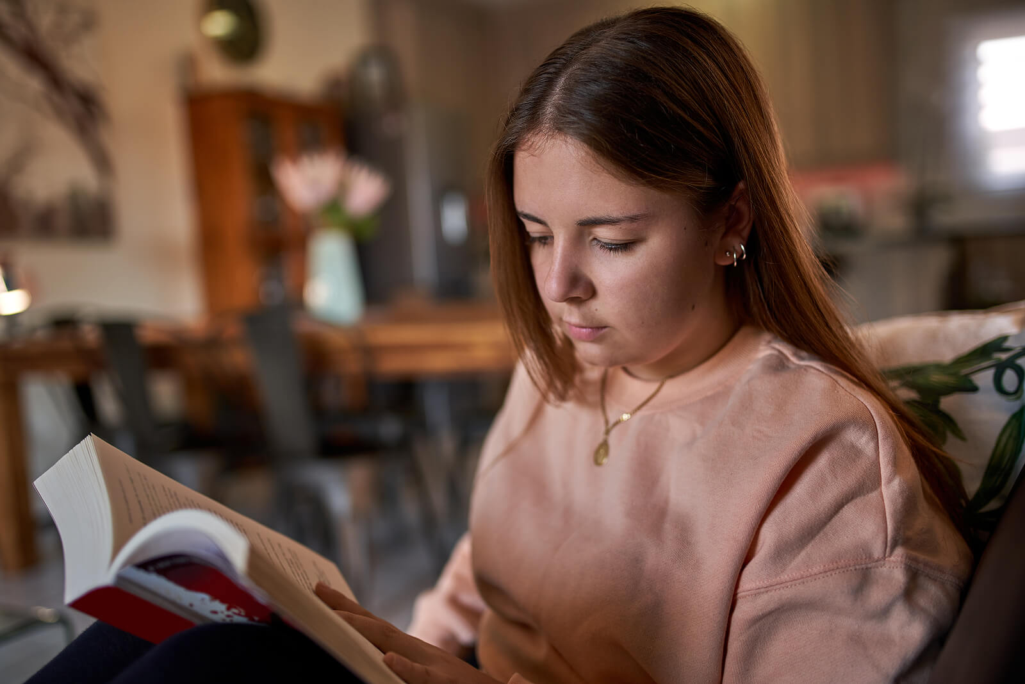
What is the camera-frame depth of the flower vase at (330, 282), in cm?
279.3
